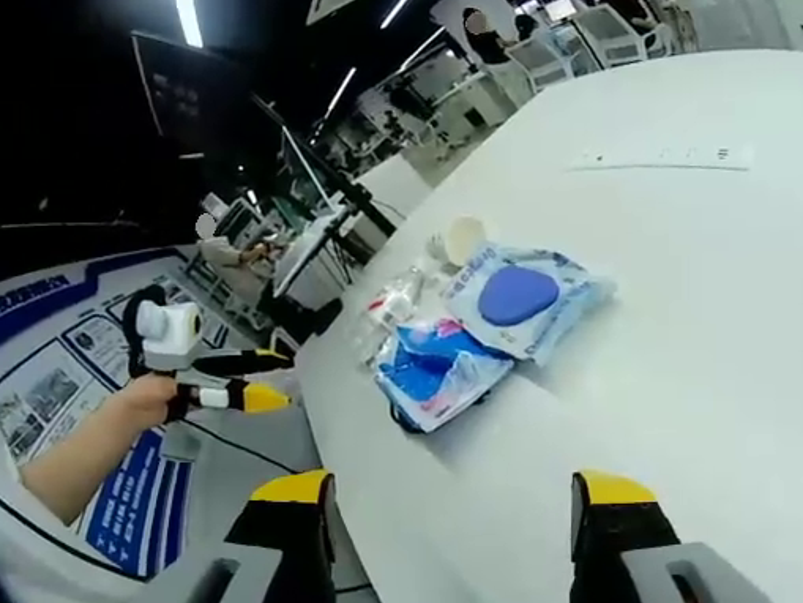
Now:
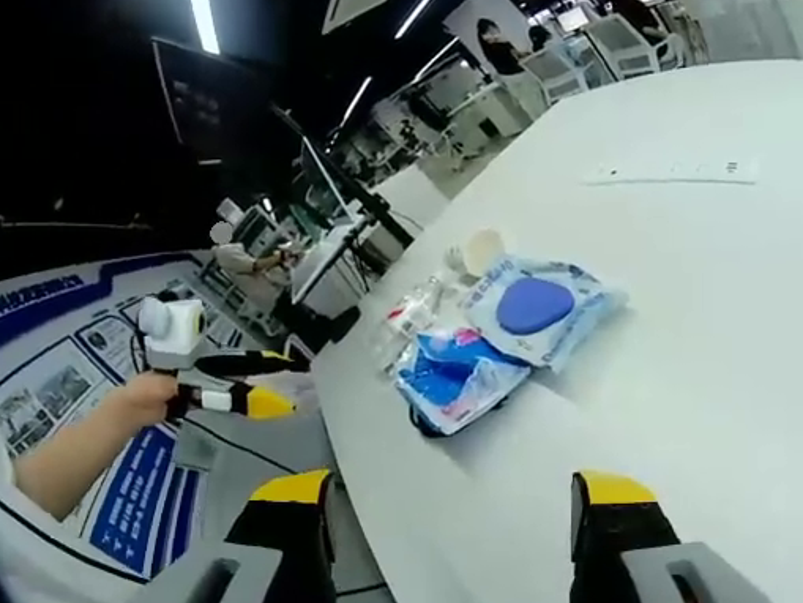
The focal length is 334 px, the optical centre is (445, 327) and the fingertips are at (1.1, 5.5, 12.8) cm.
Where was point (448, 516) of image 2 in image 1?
[432, 514]
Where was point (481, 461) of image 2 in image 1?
[464, 457]
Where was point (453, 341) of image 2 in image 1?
[434, 333]
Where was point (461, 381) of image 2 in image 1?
[441, 375]
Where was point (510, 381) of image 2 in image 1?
[492, 374]
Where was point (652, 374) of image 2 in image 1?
[640, 366]
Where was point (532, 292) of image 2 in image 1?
[515, 282]
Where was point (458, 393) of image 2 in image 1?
[437, 388]
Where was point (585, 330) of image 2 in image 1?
[570, 321]
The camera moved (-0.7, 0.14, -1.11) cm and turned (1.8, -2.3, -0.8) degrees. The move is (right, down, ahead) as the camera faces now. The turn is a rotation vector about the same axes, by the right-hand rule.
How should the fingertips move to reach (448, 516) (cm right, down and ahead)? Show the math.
Match in image 1: (432, 514)
Lens distortion: too large to triangulate
Depth ≈ 26.3 cm
Right of the camera ≈ 0.3 cm
Down from the camera ≈ 16.9 cm
Offset = (right, down, depth) - fingertips = (0.3, 16.9, 26.3) - (1.1, 5.5, 12.8) = (-0.8, 11.4, 13.5) cm
Between the fingers? no
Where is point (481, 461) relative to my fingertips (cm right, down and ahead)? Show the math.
Match in image 1: (464, 457)
Lens distortion: small
Corrected for the turn = (464, 457) rotated by (-1.8, 2.3, 0.8) degrees = (476, 470)
Parallax in y = 470 - 461 = 9 px, too small to triangulate
Depth ≈ 28.3 cm
Right of the camera ≈ 3.3 cm
Down from the camera ≈ 12.2 cm
Offset = (right, down, depth) - fingertips = (3.3, 12.2, 28.3) - (1.1, 5.5, 12.8) = (2.2, 6.7, 15.5) cm
Between the fingers? no
